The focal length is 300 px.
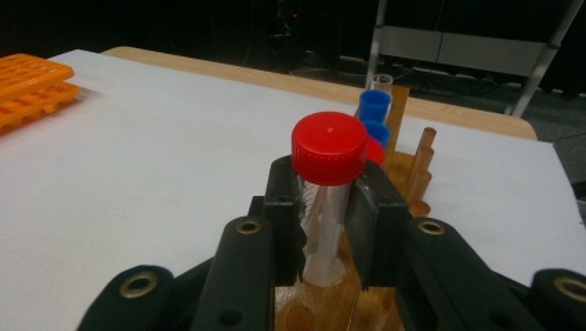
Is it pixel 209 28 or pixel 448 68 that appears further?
pixel 448 68

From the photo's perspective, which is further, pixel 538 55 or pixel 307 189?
pixel 538 55

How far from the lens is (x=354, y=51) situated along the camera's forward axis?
205.4 cm

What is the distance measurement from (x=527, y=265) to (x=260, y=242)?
0.246 metres

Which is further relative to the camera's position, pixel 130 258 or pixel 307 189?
pixel 130 258

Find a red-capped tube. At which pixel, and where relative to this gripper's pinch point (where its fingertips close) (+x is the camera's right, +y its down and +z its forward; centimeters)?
(325, 207), offset (0.1, 0.4, -2.3)

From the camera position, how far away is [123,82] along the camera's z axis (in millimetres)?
475

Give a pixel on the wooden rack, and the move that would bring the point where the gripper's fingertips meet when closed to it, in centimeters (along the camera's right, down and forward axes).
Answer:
(400, 168), offset (9.4, -0.5, 17.2)

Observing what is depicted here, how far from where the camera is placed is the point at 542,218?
25.8cm

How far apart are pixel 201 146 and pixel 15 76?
0.871 ft

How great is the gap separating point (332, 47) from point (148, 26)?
98.2 cm

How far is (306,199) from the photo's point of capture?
90 mm

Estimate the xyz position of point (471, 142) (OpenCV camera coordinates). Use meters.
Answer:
(0.209, -0.027, 0.346)

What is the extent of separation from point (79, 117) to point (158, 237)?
10.07 inches

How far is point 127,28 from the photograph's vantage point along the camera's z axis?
136.3 cm

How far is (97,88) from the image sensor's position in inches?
17.92

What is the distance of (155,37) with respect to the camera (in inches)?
60.99

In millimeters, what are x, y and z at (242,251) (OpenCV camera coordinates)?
(-10, 18, 64)

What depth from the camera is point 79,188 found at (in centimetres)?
28.9
